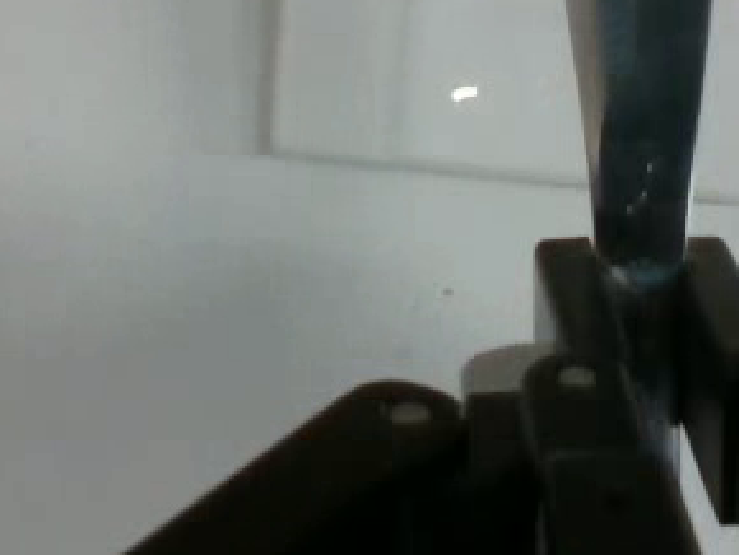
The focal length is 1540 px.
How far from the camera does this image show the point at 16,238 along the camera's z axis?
1.100 ft

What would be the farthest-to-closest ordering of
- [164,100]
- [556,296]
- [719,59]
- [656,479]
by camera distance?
1. [164,100]
2. [719,59]
3. [556,296]
4. [656,479]

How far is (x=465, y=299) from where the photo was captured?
1.065 feet

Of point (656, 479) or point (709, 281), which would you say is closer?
point (656, 479)

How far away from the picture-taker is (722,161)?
30.5 cm

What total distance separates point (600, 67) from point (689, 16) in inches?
0.47

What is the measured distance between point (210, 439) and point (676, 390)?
16.0 cm

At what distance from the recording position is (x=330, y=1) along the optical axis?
312 millimetres

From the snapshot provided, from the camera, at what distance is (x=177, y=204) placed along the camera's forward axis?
331 mm

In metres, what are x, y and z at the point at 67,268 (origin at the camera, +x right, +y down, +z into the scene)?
(-0.065, -0.002, 0.334)

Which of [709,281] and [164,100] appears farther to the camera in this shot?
[164,100]

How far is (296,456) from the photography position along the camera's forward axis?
0.14m

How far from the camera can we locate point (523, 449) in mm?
146

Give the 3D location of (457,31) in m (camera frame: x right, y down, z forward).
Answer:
(0.018, -0.050, 0.312)

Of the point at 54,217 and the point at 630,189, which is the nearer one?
the point at 630,189

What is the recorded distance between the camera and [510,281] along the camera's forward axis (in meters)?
0.32

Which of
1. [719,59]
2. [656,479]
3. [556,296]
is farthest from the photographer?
[719,59]

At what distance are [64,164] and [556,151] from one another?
0.11 metres

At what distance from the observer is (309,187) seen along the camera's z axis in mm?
327

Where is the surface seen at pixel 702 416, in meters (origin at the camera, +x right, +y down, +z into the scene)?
(0.037, 0.015, 0.174)

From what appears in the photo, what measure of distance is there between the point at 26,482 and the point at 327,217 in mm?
87

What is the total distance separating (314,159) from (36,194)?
0.06 metres

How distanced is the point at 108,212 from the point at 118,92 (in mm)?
26
